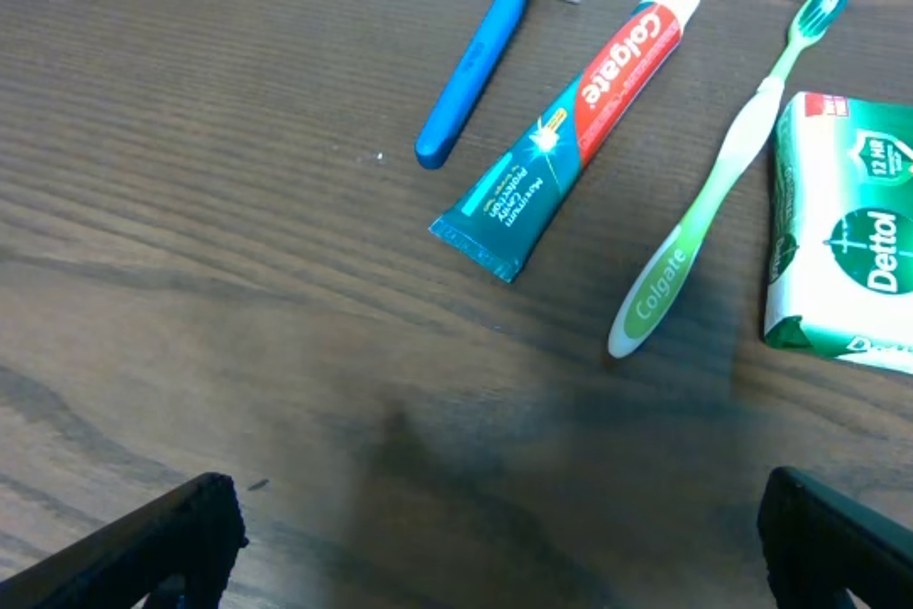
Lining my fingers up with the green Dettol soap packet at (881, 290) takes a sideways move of 11.0 cm right.
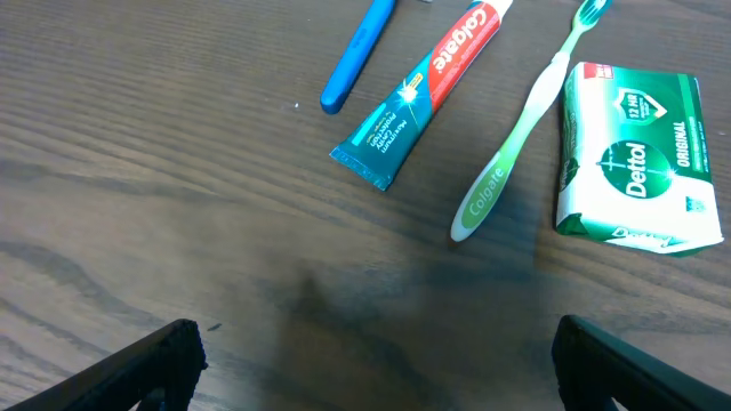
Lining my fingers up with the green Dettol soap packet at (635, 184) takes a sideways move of 11.1 cm right.
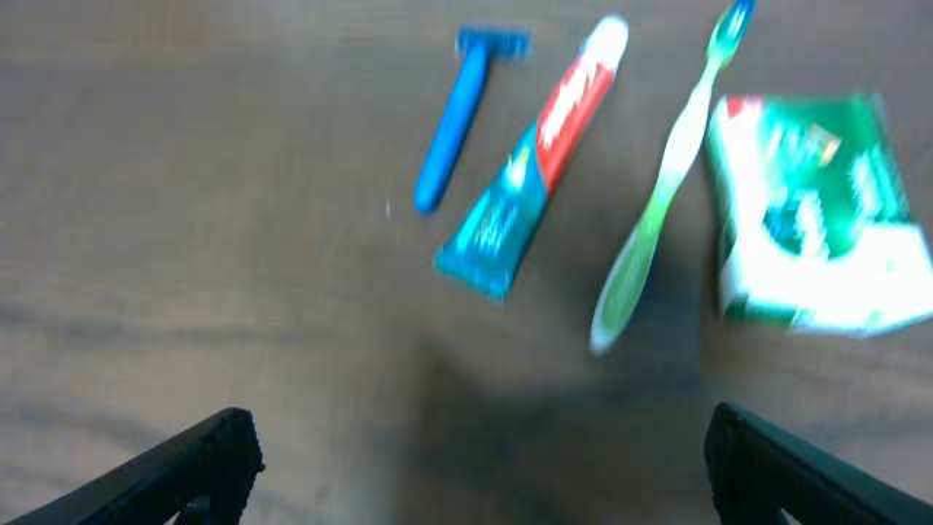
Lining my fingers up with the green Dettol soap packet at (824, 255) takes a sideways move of 11.5 cm right.
